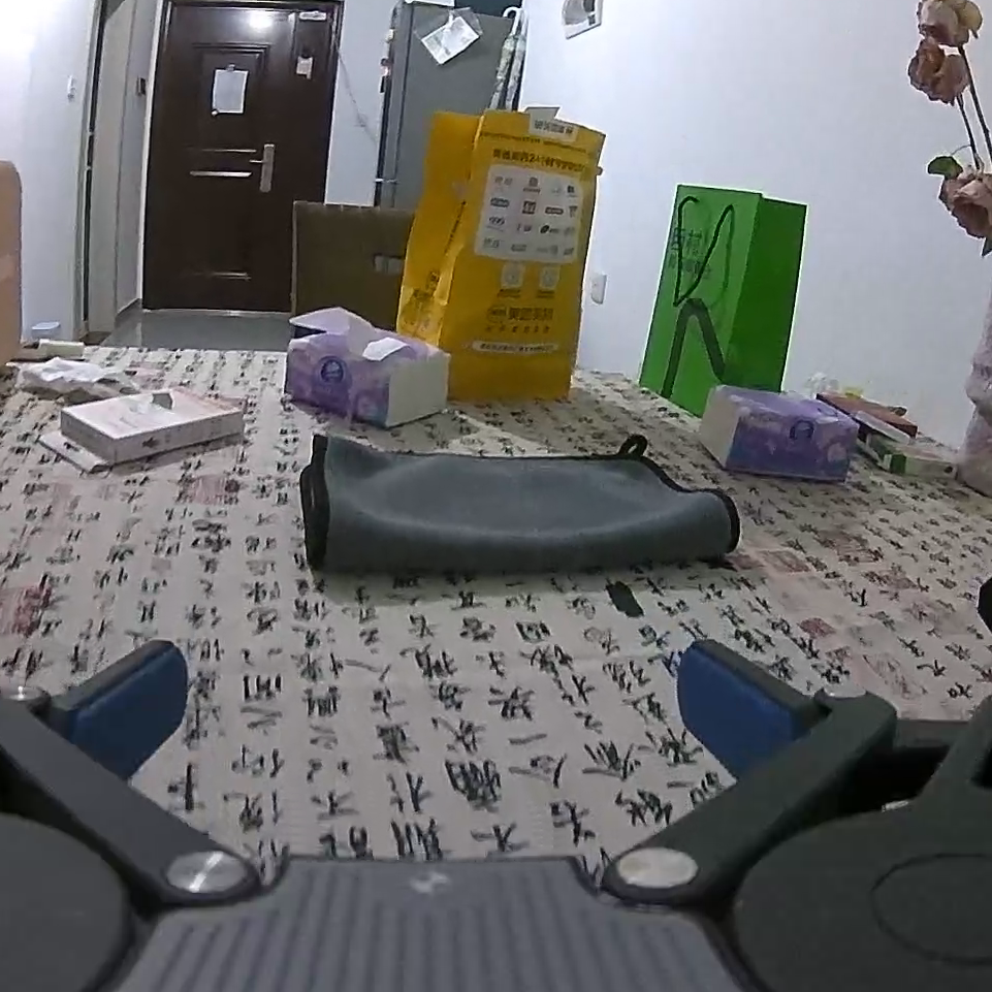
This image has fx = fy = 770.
Q: Choose which is wider in reality, the tissue box near [349, 369] or the yellow bag near [504, 219].
A: the yellow bag
Q: one word, left or right: which side of the yellow bag near [504, 219] is the tissue box near [349, 369] on in the picture?
A: left
Q: Taking the yellow bag near [504, 219] as the fixed target, in which direction, right or left, must the green bag near [723, 317] travel within the frame?
A: left
Q: Which way must the green bag near [723, 317] move to reach the grey towel near [373, 508], left or right?
A: left
Q: quick depth q: does the tissue box near [349, 369] need to go farther from the cam or closer to the cam to get to the grey towel near [373, 508]?
A: closer
